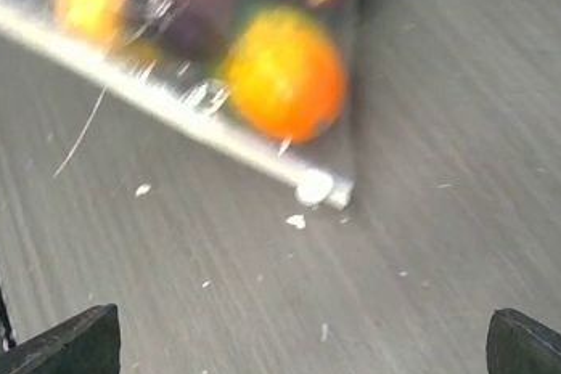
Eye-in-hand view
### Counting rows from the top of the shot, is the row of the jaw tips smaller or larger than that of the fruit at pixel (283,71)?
Larger.

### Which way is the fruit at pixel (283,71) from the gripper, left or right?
Left.

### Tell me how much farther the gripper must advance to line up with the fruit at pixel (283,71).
About 17.6 cm.

